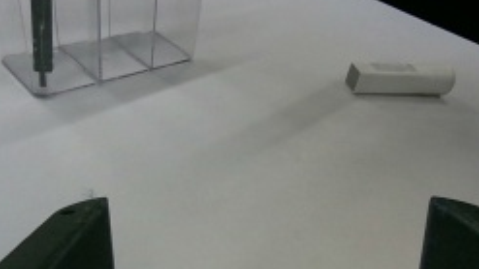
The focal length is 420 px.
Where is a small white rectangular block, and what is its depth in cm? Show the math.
Location: (400, 76)
Edge pixels: (400, 62), (400, 93)
Apparent size = 93 - 62 = 31 px
Physical size ≈ 2.6 cm
Depth = focal length · physical size / apparent size = 420 · 2.6 / 31 = 35.2 cm
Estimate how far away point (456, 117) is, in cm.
34.5
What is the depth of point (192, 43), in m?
0.32
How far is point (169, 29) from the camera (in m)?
0.29
